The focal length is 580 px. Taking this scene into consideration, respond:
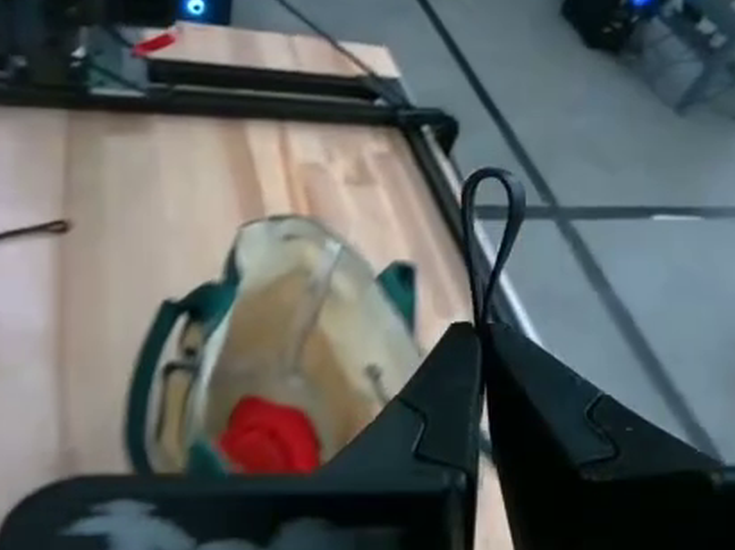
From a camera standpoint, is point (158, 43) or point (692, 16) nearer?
point (158, 43)

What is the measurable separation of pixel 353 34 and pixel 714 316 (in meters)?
1.921

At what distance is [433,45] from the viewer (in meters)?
2.763

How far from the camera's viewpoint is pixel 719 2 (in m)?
2.811

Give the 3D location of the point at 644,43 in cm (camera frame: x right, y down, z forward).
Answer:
(172.2, -144.1, 338.1)

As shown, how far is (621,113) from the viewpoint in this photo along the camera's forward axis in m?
2.855

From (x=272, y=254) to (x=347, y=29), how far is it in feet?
8.216

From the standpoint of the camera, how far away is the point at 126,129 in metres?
0.582

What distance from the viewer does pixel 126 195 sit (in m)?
0.531

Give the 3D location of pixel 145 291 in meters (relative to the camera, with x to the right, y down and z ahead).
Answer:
(-0.170, 0.013, 0.475)

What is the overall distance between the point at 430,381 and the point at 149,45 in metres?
0.599

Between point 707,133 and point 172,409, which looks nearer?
point 172,409

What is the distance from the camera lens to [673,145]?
9.125ft

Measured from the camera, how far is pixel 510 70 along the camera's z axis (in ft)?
9.180

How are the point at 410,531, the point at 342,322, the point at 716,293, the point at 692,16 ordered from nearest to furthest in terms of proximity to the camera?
the point at 410,531
the point at 342,322
the point at 716,293
the point at 692,16

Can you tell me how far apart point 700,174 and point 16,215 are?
2.929 meters

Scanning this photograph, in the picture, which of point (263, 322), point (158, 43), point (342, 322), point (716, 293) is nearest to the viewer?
point (342, 322)

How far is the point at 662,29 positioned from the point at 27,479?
3906 millimetres

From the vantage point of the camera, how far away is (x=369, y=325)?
13.99 inches

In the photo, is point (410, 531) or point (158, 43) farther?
point (158, 43)

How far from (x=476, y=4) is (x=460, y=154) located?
1476 millimetres

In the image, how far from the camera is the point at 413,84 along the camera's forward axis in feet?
8.083

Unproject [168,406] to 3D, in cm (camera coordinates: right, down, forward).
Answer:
(-10.2, 6.8, 32.0)
